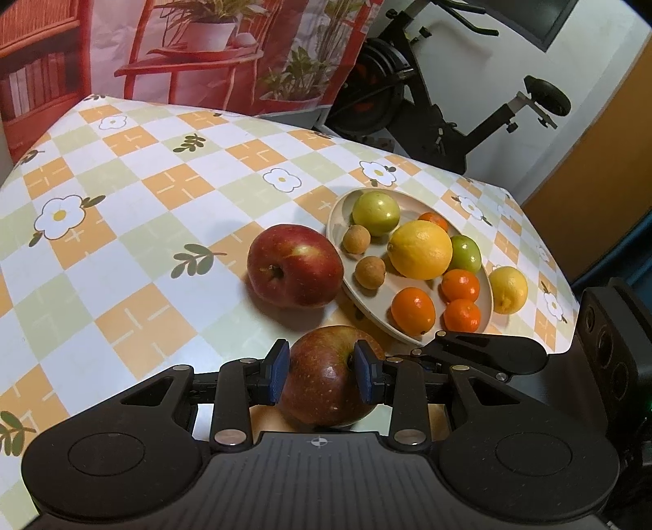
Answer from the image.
Would a 0.03 m slot accommodate the dark red apple at (295, 267) widthwise?
A. Yes
B. No
B.
Give me the range from the camera to the dark red apple at (295, 267).
A. 0.196 m
B. 0.350 m
C. 0.627 m
D. 0.109 m
A.
Depth-wise, which is further back, the exercise bike or the beige plate?
A. the exercise bike
B. the beige plate
A.
